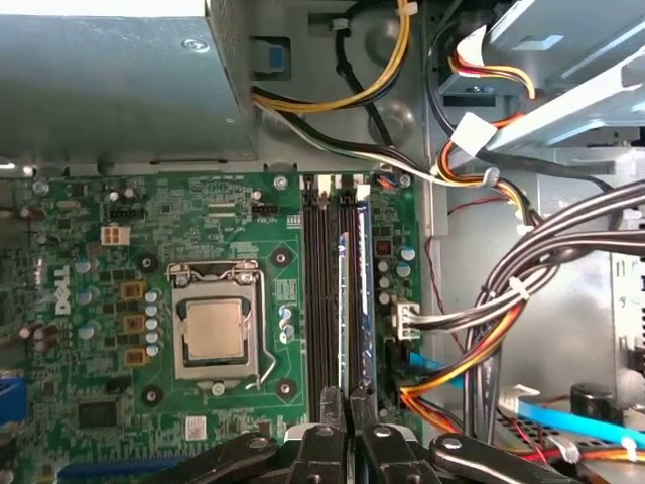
Prompt: Which way should the camera pan to push the CPU socket further from the centre of the view, left or right? Answer in JSON.
Response: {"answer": "right"}

Prompt: For someone facing the lens head-on, which arm, left or right, could reach the CPU socket without crossing their body? Answer in JSON.
Response: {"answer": "right"}

